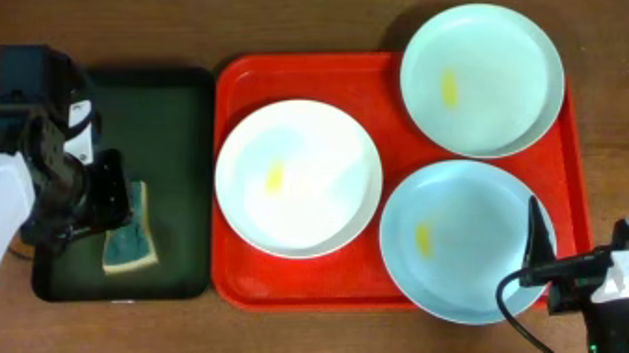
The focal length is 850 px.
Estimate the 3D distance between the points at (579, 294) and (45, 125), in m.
0.449
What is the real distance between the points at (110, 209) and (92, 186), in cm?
2.6
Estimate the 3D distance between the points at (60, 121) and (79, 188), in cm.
6.1
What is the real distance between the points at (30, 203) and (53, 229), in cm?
17.4
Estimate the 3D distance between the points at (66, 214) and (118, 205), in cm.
5.0
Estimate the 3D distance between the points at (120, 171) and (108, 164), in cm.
1.3
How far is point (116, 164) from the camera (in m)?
0.759
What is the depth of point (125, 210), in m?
0.744
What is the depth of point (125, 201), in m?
0.747
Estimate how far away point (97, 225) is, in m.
0.746
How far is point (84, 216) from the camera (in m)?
0.737
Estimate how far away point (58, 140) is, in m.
0.632
